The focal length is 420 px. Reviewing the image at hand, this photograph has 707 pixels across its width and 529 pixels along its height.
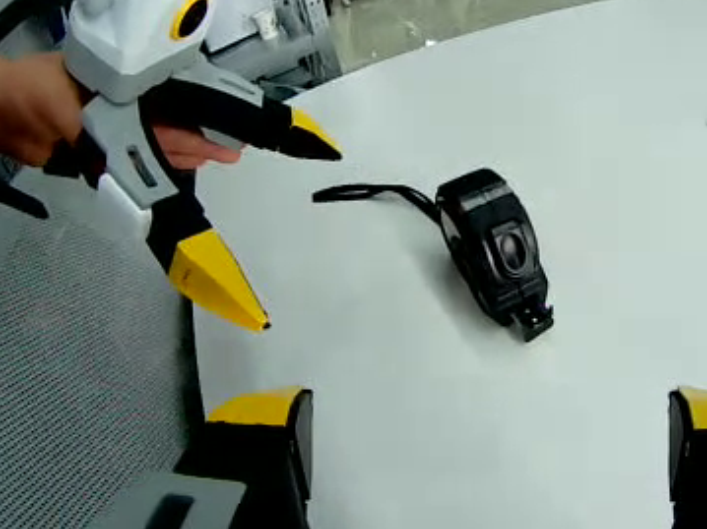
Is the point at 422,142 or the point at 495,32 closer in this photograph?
the point at 422,142

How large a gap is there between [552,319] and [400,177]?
220 mm

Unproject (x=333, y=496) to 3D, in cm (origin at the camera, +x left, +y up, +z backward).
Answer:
(2.2, -14.6, -23.7)

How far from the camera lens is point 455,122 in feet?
1.469

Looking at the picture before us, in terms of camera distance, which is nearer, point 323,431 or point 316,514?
point 316,514

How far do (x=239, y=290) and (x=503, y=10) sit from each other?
342.1 centimetres

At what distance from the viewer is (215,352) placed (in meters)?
0.343

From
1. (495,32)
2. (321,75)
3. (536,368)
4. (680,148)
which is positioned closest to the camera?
(536,368)

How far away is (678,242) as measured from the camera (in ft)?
0.829

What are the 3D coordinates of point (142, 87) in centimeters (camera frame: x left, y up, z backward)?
(11.1, 7.9, -17.7)

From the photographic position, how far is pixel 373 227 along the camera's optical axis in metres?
0.379

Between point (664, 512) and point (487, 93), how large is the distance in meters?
0.486

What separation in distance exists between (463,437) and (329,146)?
207mm

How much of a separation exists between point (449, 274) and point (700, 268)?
19.6 centimetres

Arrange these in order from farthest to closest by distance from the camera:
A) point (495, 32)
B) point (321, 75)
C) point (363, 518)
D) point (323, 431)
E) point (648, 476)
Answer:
point (321, 75) → point (495, 32) → point (323, 431) → point (363, 518) → point (648, 476)

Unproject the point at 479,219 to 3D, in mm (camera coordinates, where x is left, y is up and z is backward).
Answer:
(-75, 27, -240)

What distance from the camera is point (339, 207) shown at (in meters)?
0.413

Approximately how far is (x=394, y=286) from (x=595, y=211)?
7.03 inches

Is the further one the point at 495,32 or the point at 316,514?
the point at 495,32

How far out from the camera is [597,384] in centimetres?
22.1

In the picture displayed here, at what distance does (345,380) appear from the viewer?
0.289m

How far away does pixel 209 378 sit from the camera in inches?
12.91

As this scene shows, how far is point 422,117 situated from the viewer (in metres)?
0.478
